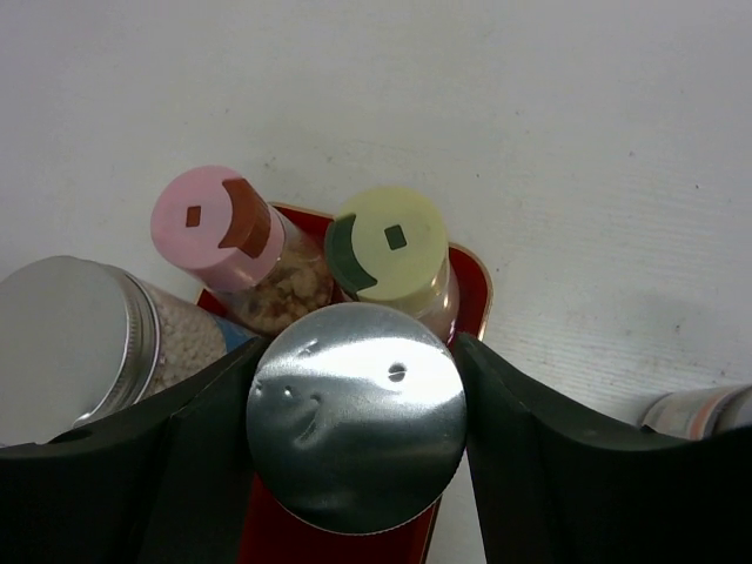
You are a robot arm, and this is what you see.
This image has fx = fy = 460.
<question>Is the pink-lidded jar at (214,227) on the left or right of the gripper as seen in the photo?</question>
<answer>left</answer>
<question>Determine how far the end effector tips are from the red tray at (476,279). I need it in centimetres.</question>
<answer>13.1 cm</answer>
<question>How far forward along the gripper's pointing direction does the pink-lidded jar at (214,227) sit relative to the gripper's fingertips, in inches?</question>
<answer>2.2 in</answer>
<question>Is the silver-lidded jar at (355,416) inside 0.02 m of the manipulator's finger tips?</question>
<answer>no</answer>
